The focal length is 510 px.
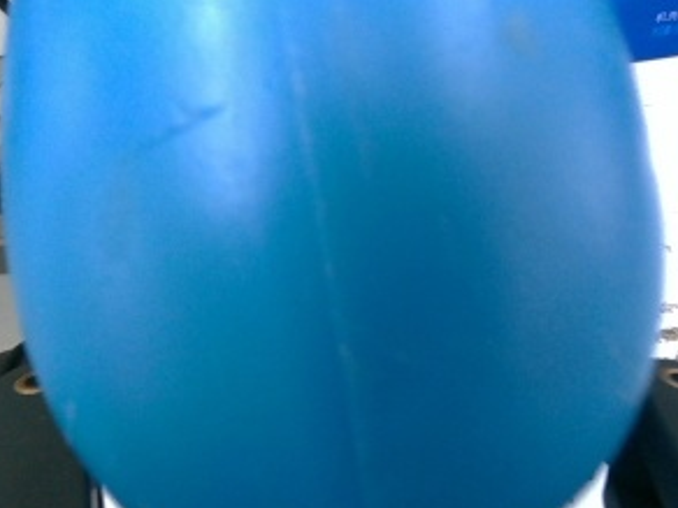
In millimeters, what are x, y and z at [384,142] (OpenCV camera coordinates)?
(4, -10, 46)

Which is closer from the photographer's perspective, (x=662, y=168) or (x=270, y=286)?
(x=270, y=286)

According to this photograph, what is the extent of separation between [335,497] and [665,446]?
4.7 centimetres

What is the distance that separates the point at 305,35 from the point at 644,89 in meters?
0.349

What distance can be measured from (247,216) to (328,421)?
2.1 centimetres

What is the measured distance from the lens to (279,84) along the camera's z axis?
1.74 inches

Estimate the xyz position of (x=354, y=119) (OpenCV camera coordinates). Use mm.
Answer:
(1, -12, 45)

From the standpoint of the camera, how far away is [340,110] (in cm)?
4.5

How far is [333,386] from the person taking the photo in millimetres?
47

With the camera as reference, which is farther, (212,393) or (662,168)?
(662,168)

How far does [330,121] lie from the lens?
45mm

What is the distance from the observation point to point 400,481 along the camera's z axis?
5.0 cm

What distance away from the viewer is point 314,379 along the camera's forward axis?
4.7cm

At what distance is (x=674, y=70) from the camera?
1.119ft

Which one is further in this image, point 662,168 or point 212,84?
point 662,168

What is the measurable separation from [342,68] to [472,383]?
32 millimetres

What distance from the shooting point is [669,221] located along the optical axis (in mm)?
245
